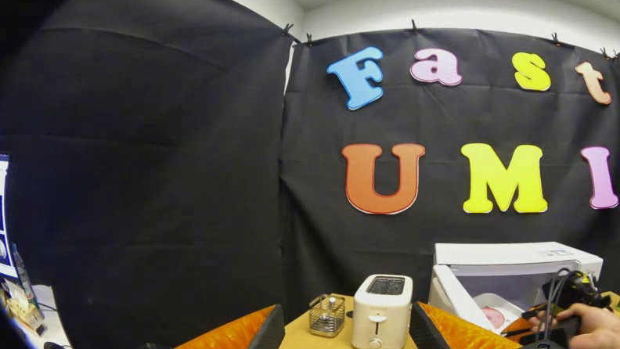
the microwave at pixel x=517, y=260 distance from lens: 343 mm.
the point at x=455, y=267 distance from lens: 376 mm.
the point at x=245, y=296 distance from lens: 800 mm.
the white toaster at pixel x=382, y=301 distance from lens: 402 mm.
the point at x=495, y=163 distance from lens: 721 mm.
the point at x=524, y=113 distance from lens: 695 mm.
